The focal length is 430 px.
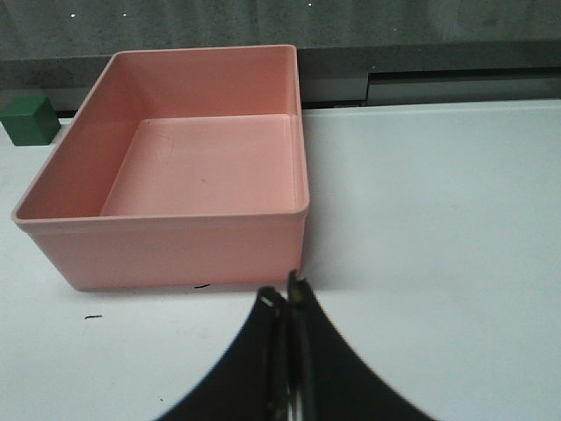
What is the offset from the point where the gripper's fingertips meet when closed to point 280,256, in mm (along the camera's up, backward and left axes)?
(-17, -262, 0)

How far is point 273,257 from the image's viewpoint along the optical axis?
37.8 centimetres

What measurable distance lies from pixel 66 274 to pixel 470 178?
445mm

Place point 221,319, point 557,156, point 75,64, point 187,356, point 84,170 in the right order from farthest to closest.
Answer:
1. point 75,64
2. point 557,156
3. point 84,170
4. point 221,319
5. point 187,356

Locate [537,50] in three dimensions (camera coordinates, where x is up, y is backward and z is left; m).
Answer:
(0.200, -0.580, -0.346)

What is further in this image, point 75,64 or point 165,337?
point 75,64

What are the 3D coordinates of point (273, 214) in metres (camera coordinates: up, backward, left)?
(-0.011, -0.338, 0.004)

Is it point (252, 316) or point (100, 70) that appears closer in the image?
point (252, 316)

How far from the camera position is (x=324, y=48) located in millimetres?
581

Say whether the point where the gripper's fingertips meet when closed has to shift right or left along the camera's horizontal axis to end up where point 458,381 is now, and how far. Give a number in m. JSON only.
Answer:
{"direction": "right", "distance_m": 0.137}

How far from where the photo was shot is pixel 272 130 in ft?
1.967

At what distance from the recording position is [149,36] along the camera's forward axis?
0.616 meters

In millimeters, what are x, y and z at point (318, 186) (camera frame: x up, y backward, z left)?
(17, -514, -49)

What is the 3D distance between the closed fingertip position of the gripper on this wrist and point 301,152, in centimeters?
28.2

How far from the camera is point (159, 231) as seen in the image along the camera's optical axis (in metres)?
0.350

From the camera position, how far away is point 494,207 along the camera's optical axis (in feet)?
1.567

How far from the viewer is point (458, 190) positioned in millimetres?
499

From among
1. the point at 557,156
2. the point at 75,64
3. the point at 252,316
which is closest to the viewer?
the point at 252,316

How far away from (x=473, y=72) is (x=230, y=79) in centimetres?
34.5

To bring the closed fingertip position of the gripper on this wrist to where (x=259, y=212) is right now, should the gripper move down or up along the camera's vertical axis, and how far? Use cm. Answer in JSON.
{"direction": "up", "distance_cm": 2.2}

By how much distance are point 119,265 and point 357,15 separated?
1.657 feet

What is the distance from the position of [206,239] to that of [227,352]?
28.1 cm

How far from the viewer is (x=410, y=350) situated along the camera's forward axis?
35.8cm

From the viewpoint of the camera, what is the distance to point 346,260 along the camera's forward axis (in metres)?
0.428

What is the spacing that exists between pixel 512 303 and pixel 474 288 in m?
0.032

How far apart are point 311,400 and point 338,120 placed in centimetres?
57.3

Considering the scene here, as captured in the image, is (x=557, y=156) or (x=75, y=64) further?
(x=75, y=64)
